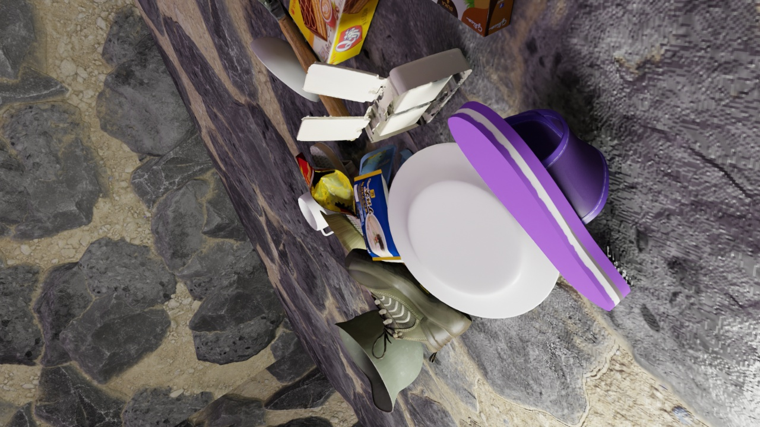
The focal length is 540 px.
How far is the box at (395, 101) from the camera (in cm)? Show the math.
Edges: (302, 88), (471, 71)
Physical span across the view ≈ 19.5 cm
Span in pixels = √((471 − 302)² + (88 − 71)²) = 170 px
Depth = focal length × physical span / span in pixels = 540 × 19.5 / 170 = 61.9 cm
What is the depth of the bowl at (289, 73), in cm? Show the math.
Edges: (261, 37), (316, 102)
Physical span across the view ≈ 14.7 cm
Span in pixels = √((316 − 261)² + (102 − 37)²) = 85 px
Depth = focal length × physical span / span in pixels = 540 × 14.7 / 85 = 93.4 cm
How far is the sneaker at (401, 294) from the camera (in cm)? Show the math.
Edges: (345, 256), (452, 339)
Physical span across the view ≈ 23.0 cm
Span in pixels = √((452 − 345)² + (339 − 256)²) = 135 px
Depth = focal length × physical span / span in pixels = 540 × 23.0 / 135 = 92.0 cm
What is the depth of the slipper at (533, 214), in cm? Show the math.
Edges: (462, 105), (619, 302)
Physical span across the view ≈ 23.9 cm
Span in pixels = √((619 − 462)² + (302 − 105)²) = 252 px
Depth = focal length × physical span / span in pixels = 540 × 23.9 / 252 = 51.2 cm
